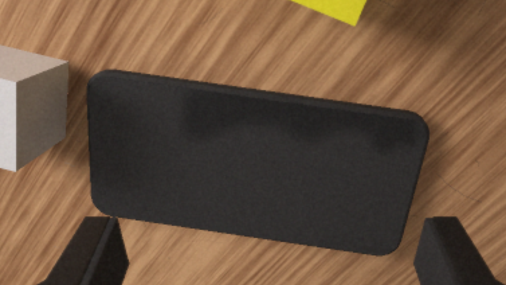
Looking down the gripper's axis, how far ahead of the tips is the phone? Answer in cm. -> Measured along the approach axis, the fingertips are short of the phone by 5.5 centimeters.
From the jaws, how far left or right is the phone? Answer in cm. -> Measured sideways from the fingers, the position of the phone is 0.9 centimeters left.
